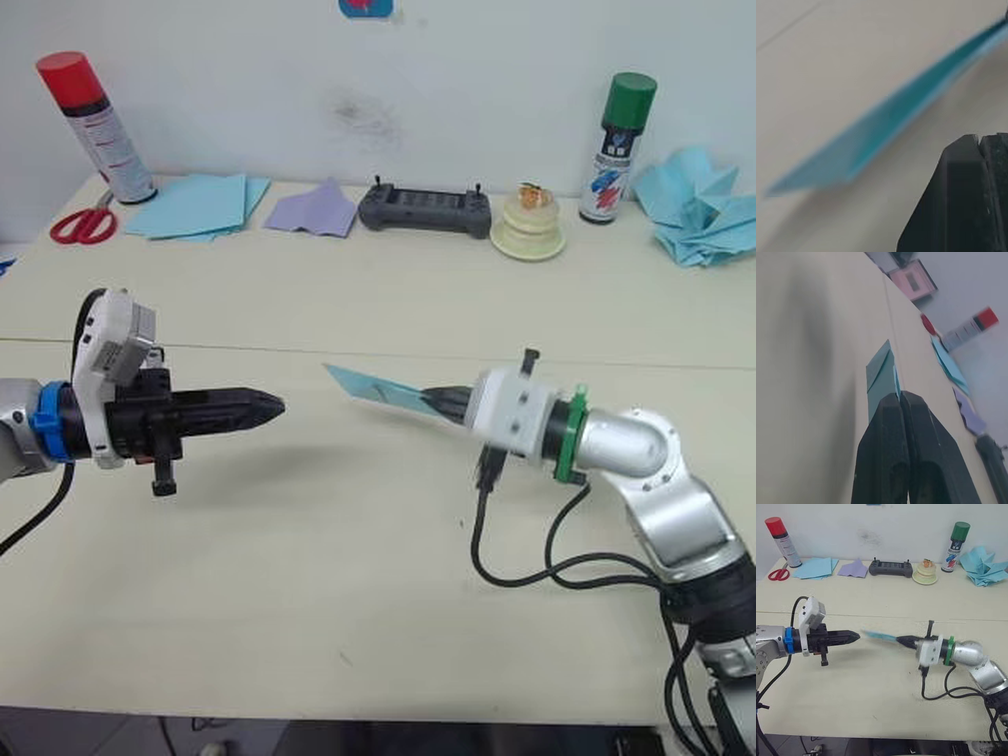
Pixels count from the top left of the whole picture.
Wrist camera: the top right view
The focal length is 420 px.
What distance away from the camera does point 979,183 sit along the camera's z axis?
0.068m

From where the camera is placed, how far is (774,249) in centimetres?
22.6

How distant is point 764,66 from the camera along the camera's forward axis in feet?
1.001

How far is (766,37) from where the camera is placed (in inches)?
12.64

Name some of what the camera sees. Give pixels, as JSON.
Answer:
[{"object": "paper", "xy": [891, 118]}]

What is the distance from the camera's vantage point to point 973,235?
2.37 inches

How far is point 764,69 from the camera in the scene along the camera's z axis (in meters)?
0.304

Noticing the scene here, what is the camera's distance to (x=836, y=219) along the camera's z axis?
23.6cm

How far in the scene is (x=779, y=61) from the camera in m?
0.308
